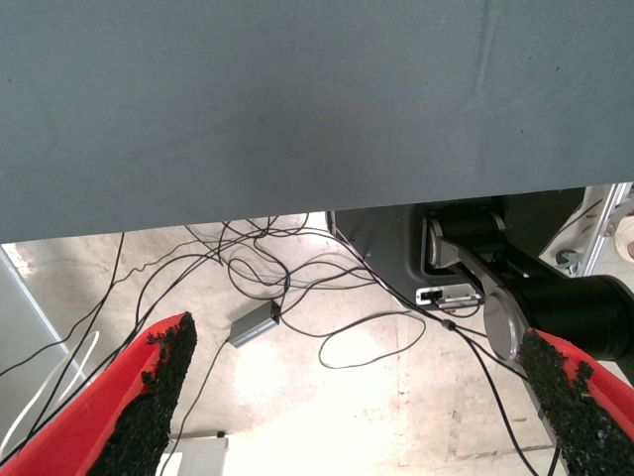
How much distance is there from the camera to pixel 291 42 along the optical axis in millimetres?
205

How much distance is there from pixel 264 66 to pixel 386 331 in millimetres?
1417

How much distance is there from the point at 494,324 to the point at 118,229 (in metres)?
0.531

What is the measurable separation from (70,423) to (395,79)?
21.3 cm

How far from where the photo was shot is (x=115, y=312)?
1418 millimetres

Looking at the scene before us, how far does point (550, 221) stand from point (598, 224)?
44.5 centimetres

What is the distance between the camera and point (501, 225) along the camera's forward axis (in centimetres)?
87.1

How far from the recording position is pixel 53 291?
1.358m

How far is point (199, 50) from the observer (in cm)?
20.4

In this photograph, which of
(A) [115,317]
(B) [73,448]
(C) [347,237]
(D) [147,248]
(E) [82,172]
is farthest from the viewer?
(A) [115,317]

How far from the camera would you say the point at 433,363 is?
163.9 centimetres

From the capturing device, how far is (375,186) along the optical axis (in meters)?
0.253

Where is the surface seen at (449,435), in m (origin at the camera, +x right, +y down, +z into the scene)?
(0.644, 0.994, 1.958)

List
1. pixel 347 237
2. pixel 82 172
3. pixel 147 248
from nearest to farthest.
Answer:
1. pixel 82 172
2. pixel 347 237
3. pixel 147 248

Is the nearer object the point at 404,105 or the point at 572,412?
the point at 572,412

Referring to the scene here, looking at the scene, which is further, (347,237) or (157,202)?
(347,237)

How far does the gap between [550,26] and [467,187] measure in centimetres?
9.9

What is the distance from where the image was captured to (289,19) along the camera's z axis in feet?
0.652

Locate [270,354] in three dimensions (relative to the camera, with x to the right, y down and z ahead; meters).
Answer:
(-0.215, 0.460, 1.573)

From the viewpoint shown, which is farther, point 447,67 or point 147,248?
point 147,248

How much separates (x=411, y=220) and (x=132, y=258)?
93.8cm

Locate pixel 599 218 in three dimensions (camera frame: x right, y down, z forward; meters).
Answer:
(0.883, -0.074, 1.219)

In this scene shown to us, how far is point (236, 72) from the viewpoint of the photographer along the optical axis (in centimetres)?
21.1
